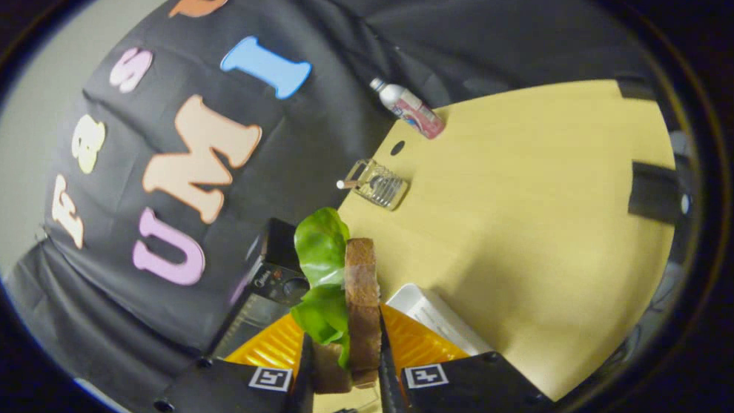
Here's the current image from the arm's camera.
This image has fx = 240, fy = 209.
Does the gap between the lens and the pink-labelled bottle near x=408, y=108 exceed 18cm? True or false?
True.
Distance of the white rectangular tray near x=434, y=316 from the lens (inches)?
9.4in.
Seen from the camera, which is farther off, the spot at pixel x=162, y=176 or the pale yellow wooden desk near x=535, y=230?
The spot at pixel x=162, y=176.
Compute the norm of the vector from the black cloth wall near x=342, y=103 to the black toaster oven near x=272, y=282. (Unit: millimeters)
649mm.
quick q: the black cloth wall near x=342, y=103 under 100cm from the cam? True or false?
True.
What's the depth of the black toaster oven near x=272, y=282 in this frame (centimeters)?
25.8cm.
